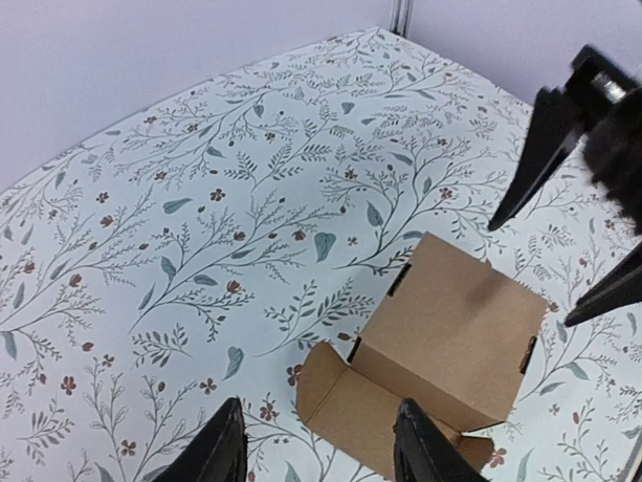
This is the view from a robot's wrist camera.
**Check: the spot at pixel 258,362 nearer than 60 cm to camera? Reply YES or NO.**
YES.

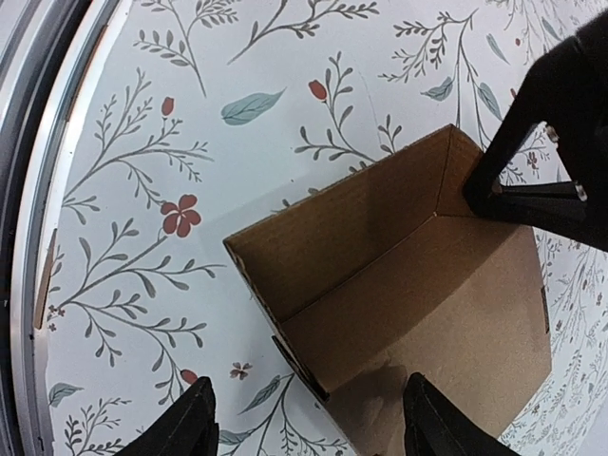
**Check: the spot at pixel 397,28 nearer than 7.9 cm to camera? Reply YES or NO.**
NO.

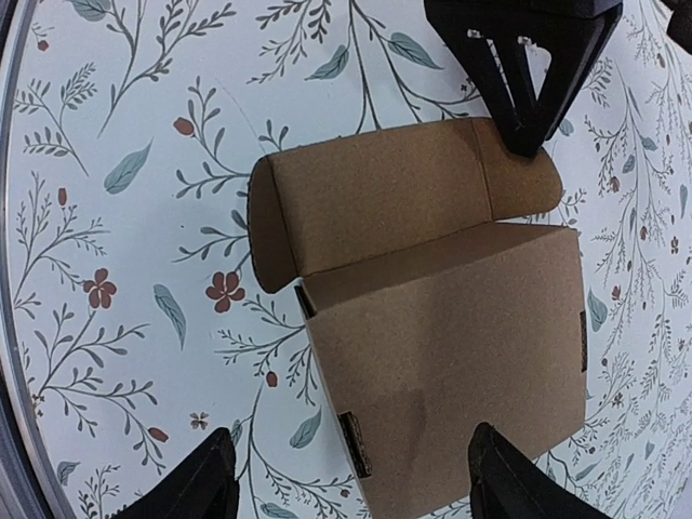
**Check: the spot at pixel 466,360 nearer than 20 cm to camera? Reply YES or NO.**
YES.

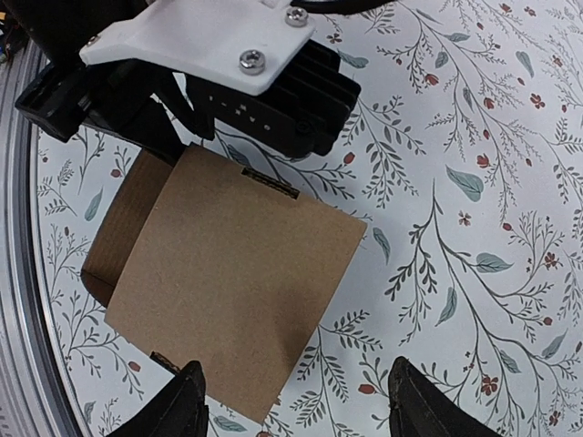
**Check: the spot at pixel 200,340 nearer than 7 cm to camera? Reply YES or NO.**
NO.

